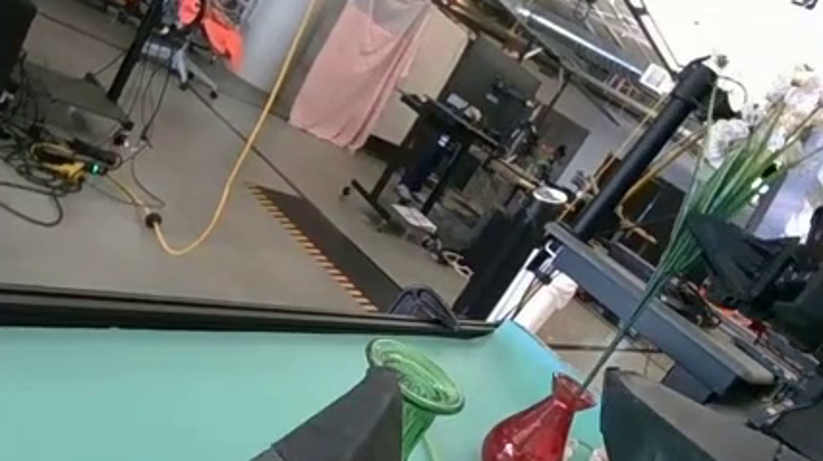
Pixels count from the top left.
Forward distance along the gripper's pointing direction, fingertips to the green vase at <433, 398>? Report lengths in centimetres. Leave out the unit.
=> 14.4
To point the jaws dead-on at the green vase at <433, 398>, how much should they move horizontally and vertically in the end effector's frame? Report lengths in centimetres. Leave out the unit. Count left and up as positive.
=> +1.8, -8.4
